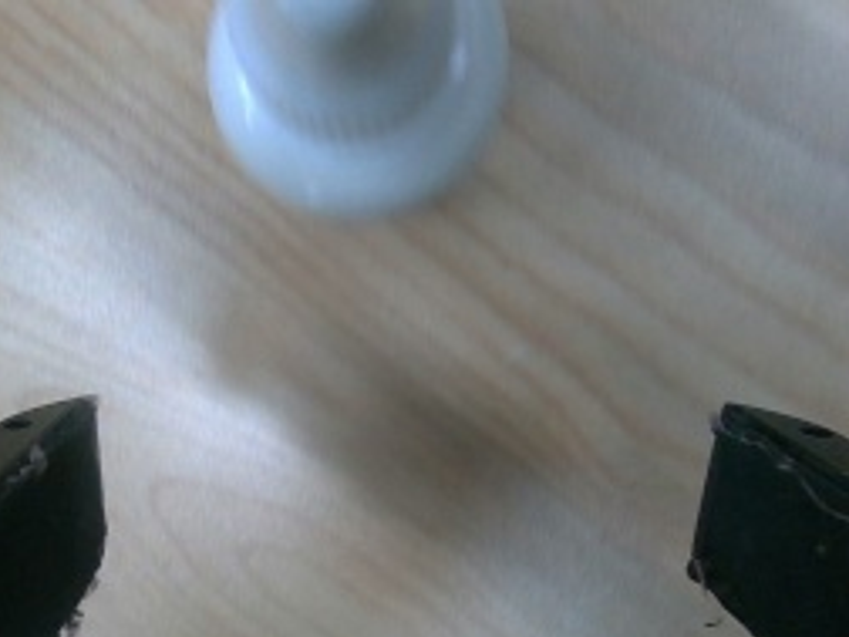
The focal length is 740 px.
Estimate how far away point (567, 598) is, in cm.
14.1
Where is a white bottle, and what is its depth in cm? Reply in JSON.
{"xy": [355, 82], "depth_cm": 12.0}
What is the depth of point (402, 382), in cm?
13.3
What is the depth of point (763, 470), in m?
0.081
